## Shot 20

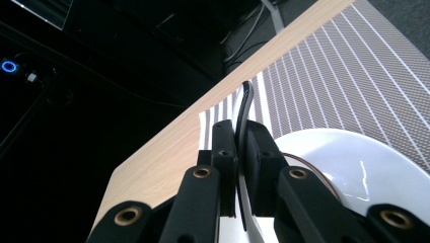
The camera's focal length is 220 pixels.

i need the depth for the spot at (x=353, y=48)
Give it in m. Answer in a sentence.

The depth is 0.236 m.

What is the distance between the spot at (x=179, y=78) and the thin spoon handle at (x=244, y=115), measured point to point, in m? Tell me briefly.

Around 1.502 m.

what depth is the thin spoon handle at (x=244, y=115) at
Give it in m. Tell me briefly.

Close to 0.097 m.

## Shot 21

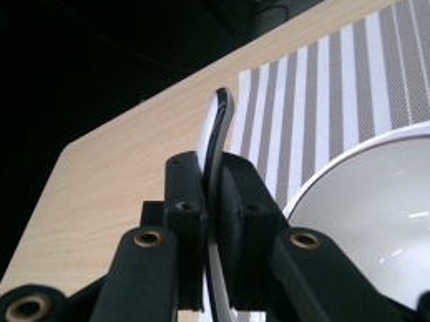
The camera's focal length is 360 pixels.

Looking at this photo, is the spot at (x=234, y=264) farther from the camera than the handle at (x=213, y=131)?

nope

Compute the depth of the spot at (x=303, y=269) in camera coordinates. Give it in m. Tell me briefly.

Maybe 0.063 m.

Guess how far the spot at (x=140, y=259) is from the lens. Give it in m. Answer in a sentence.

The spot at (x=140, y=259) sits about 0.063 m away.

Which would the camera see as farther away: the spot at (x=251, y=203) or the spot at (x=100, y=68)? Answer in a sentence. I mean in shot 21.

The spot at (x=100, y=68) is more distant.

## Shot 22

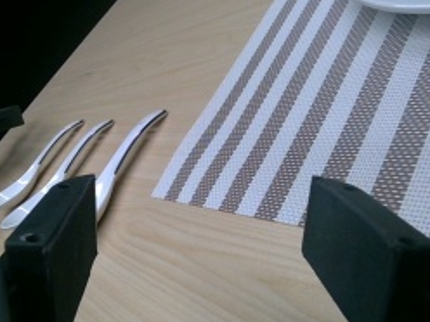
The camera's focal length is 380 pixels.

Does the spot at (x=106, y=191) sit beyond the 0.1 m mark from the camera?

yep

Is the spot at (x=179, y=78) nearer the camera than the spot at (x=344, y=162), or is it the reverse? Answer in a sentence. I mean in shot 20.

The spot at (x=344, y=162) is nearer.

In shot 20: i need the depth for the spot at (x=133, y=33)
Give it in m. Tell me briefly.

Estimated at 1.366 m.

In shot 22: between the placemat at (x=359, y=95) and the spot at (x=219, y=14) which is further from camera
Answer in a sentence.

The spot at (x=219, y=14) is further.

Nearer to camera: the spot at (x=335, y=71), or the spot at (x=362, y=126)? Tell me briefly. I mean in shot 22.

The spot at (x=362, y=126), it seems.

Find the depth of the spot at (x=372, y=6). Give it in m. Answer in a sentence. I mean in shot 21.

The depth is 0.347 m.

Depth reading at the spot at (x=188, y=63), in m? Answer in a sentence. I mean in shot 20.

The spot at (x=188, y=63) sits about 1.551 m away.

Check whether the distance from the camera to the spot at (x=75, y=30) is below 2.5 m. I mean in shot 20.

yep

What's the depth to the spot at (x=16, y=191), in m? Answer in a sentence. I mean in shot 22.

The camera is 0.347 m from the spot at (x=16, y=191).

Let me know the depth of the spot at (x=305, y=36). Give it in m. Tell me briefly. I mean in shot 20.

0.307 m, roughly.

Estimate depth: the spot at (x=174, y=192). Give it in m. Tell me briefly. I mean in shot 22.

0.220 m or so.

